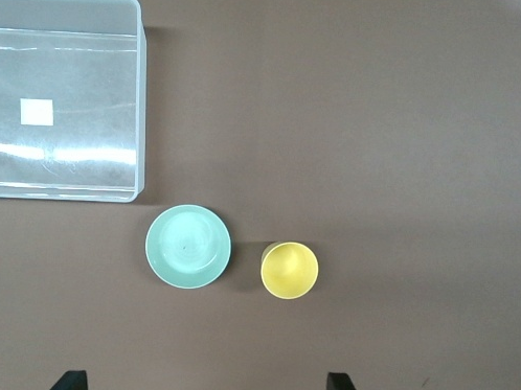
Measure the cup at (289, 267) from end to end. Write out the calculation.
Real size: about 8.1 cm
Endpoints: (289, 242), (289, 298)
Apparent size = 298 - 242 = 56 px
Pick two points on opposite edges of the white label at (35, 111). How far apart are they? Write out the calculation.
Real size: about 4.6 cm
Endpoints: (20, 111), (53, 113)
Apparent size = sqrt((53 - 20)^2 + (113 - 111)^2) = 33 px
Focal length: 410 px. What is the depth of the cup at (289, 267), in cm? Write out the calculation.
Distance from the camera = focal length * real size / apparent size = 410 * 8.1 / 56 = 59.3 cm
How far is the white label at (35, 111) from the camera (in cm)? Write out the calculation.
Distance from the camera = focal length * real size / apparent size = 410 * 4.6 / 33 = 57.2 cm
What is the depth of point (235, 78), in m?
0.578
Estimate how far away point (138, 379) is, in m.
0.638
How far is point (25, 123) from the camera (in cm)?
57.6
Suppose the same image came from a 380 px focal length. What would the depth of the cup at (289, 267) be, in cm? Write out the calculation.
Distance from the camera = focal length * real size / apparent size = 380 * 8.1 / 56 = 55.0 cm
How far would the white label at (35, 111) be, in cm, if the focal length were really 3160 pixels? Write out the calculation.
Distance from the camera = focal length * real size / apparent size = 3160 * 4.6 / 33 = 440.5 cm
